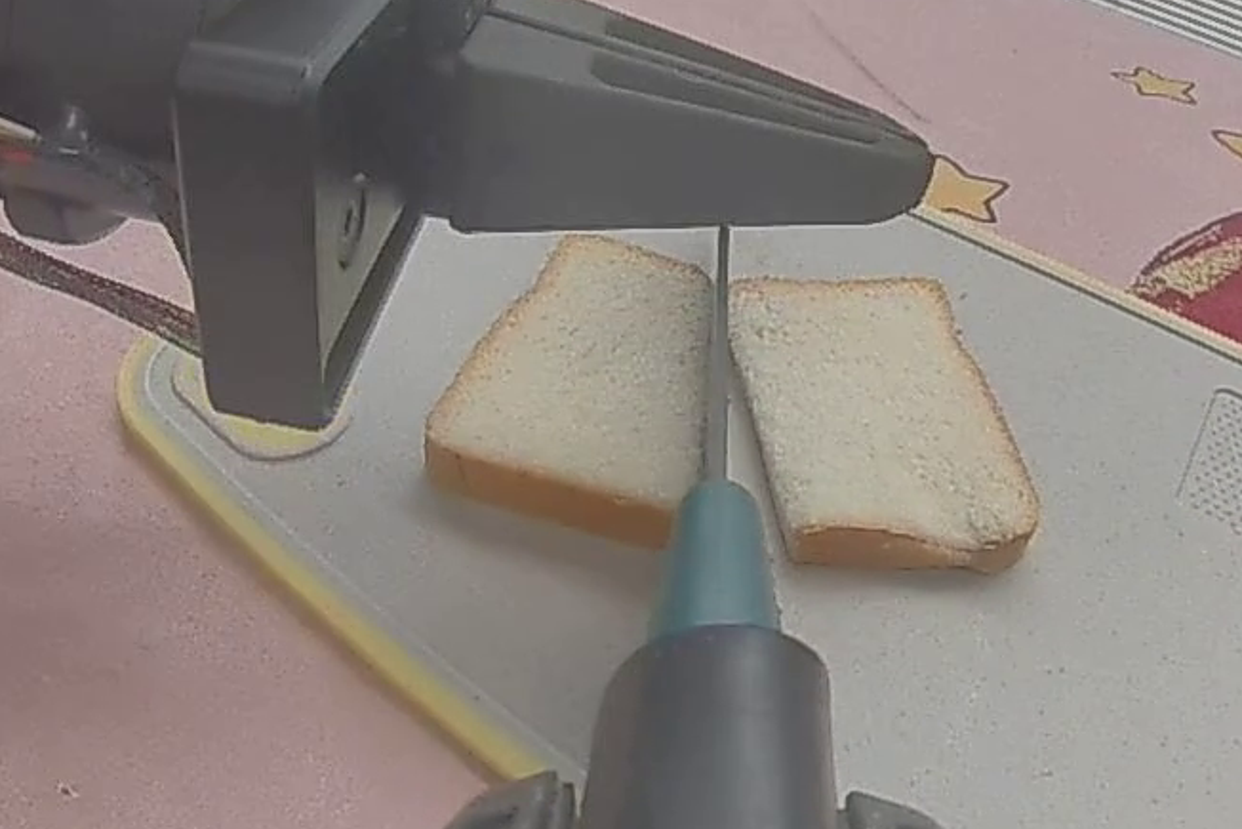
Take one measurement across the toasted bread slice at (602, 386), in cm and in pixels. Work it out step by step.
Actual size ≈ 5.0 cm
Edges: (471, 352), (707, 413)
Size in pixels = √((707 - 471)² + (413 - 352)²) = 244 px
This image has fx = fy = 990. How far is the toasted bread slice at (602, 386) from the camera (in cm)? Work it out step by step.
Depth = focal length × actual size / size in pixels = 990 × 5.0 / 244 = 20.3 cm
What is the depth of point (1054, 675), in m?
0.165
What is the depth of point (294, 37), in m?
0.098
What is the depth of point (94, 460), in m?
0.186
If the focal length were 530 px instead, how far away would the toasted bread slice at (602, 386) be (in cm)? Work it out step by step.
Depth = focal length × actual size / size in pixels = 530 × 5.0 / 244 = 10.9 cm
